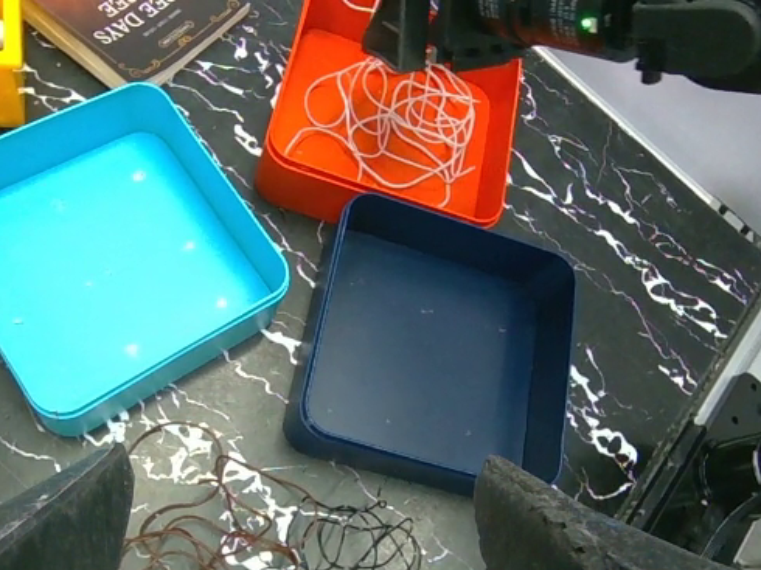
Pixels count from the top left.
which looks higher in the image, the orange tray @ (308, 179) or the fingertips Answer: The orange tray @ (308, 179).
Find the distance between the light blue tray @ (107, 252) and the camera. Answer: 0.479 m.
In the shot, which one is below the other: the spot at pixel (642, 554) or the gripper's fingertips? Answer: The spot at pixel (642, 554).
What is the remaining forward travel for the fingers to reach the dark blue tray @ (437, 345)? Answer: 0.269 m.
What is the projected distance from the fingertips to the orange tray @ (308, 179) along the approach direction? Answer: 0.337 m.
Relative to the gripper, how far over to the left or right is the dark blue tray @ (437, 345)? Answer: 0.101 m right.
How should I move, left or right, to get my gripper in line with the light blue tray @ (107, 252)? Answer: Left.
